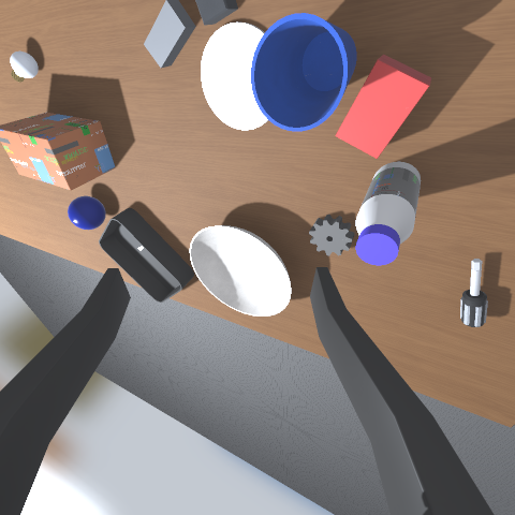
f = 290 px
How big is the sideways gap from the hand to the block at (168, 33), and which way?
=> 2.7 inches to the left.
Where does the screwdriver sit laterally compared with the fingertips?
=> 10.3 inches to the right.
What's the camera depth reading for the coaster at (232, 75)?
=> ~12.3 inches.
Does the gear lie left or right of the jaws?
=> Right.
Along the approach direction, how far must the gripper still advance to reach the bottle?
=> ~4.6 inches.
